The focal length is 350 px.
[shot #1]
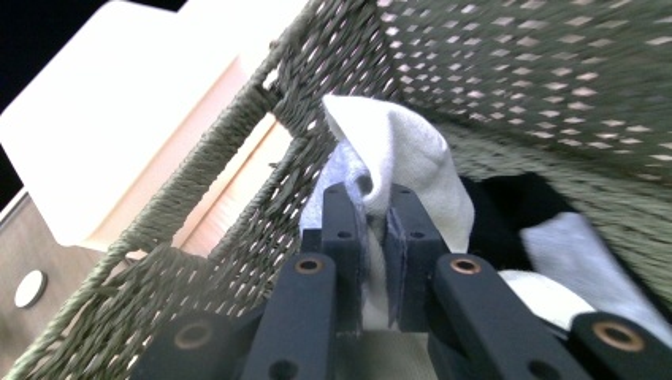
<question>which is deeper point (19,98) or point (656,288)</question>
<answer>Point (19,98) is the farther one.</answer>
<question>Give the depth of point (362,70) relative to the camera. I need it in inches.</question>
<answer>Somewhere near 8.2 in.</answer>
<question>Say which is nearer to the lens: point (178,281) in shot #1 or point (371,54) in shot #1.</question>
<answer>Point (178,281) in shot #1 is nearer.</answer>
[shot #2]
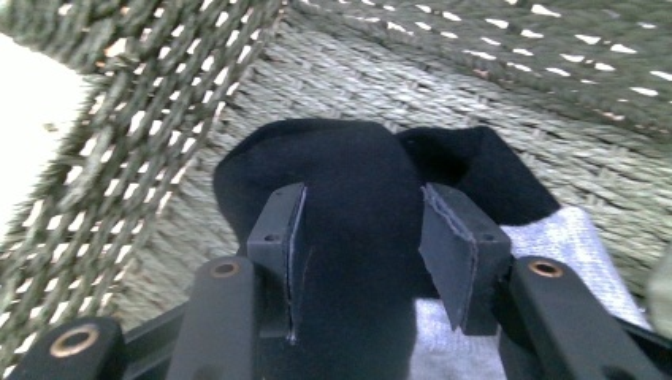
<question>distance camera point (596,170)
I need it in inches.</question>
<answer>5.0 in from the camera.</answer>
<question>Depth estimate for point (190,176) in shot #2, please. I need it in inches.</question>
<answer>That's 6.5 in.</answer>
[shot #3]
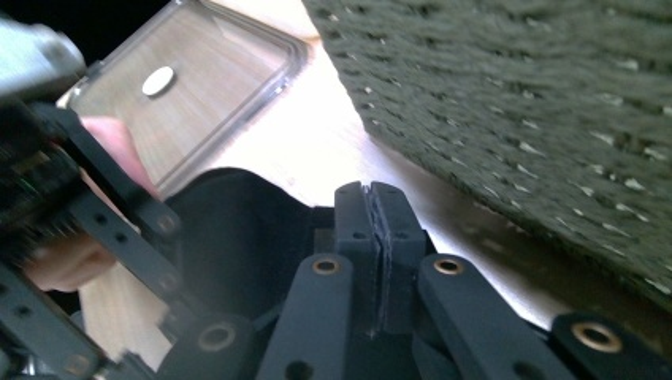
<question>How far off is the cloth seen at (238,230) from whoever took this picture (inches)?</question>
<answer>I'd say 6.4 in.</answer>
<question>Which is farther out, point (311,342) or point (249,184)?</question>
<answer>Point (249,184) is the farther one.</answer>
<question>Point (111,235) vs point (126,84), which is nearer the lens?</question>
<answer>Point (111,235).</answer>
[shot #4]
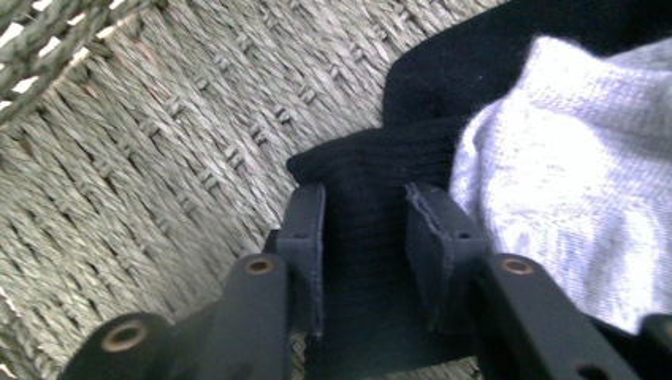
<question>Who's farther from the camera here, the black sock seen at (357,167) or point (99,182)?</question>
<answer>Probably point (99,182).</answer>
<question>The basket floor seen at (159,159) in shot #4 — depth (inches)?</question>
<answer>Looks like 4.5 in.</answer>
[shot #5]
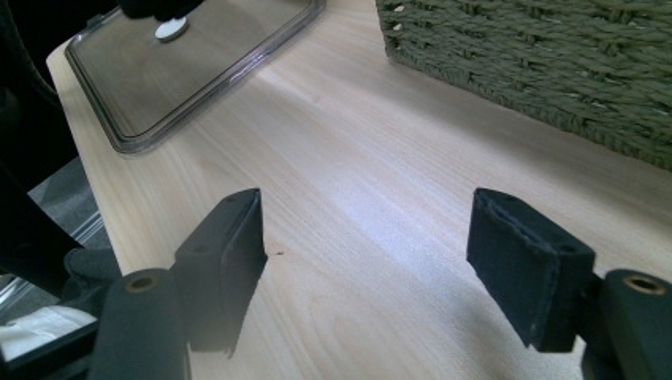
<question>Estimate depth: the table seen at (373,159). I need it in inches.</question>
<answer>About 7.0 in from the camera.</answer>
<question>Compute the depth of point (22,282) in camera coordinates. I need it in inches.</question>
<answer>Maybe 45.3 in.</answer>
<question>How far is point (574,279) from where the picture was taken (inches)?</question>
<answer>The camera is 2.5 in from point (574,279).</answer>
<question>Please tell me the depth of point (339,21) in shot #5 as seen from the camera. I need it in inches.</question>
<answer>10.3 in, roughly.</answer>
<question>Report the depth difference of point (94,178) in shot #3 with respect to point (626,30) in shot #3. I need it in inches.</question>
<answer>by 3.0 in</answer>
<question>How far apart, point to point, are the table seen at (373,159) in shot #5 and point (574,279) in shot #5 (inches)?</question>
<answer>Somewhere around 4.7 in.</answer>
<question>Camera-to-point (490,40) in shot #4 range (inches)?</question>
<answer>Maybe 3.6 in.</answer>
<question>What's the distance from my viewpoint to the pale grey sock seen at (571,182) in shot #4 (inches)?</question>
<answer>The pale grey sock seen at (571,182) in shot #4 sits about 3.6 in away.</answer>
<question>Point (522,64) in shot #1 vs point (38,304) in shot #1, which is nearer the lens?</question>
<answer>Should be point (522,64) in shot #1.</answer>
